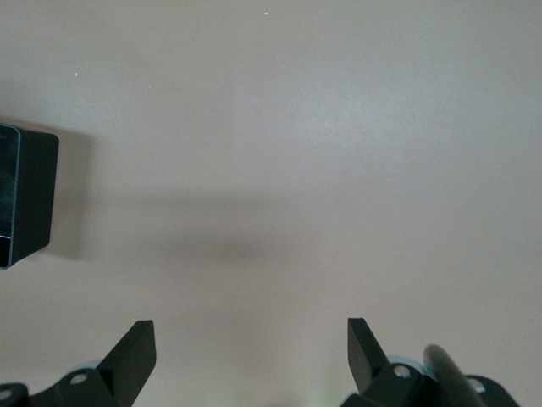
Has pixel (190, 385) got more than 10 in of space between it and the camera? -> Yes
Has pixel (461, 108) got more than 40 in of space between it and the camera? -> No
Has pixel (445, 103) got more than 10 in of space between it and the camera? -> Yes
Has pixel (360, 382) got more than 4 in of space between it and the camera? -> Yes
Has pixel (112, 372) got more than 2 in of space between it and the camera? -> Yes
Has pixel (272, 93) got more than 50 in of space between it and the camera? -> No
